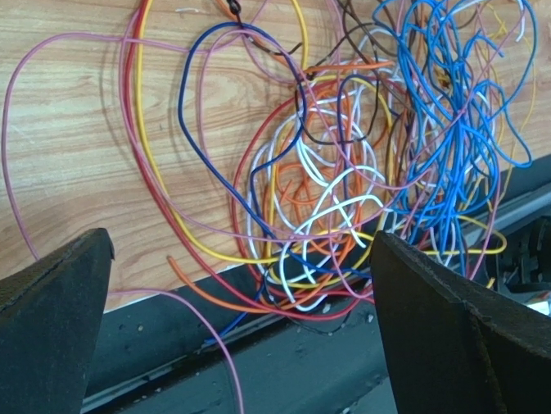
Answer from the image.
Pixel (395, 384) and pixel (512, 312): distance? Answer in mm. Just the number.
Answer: 44
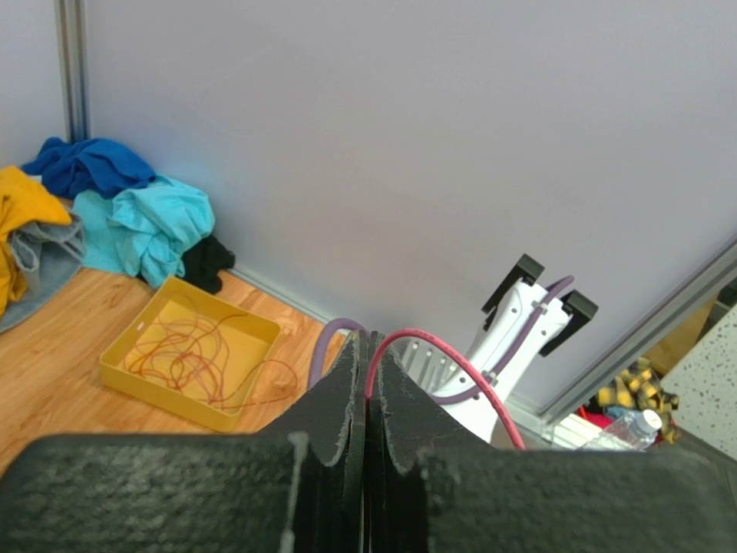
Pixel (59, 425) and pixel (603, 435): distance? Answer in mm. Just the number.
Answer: 818
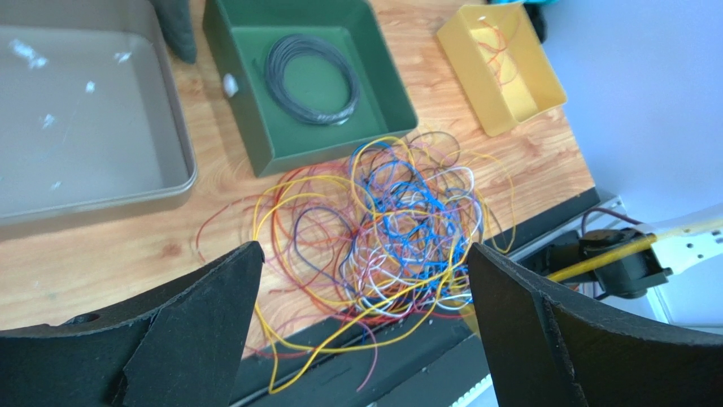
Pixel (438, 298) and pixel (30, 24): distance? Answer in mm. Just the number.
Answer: 492
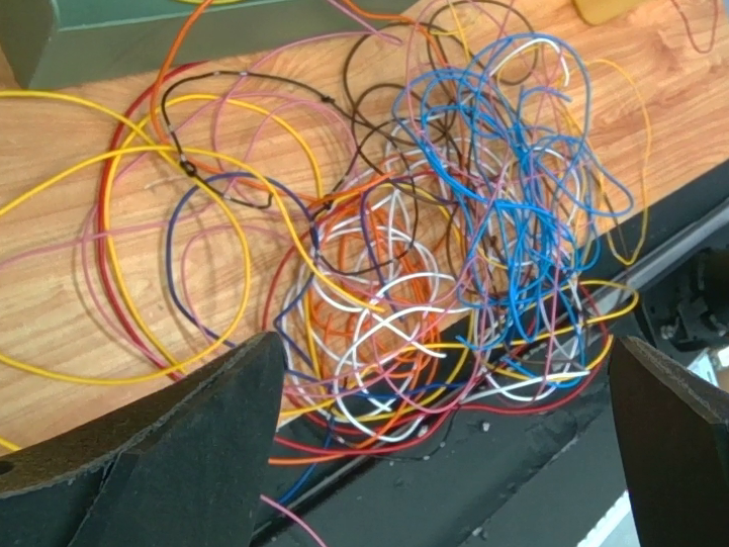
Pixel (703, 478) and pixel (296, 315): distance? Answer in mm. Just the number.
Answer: 238
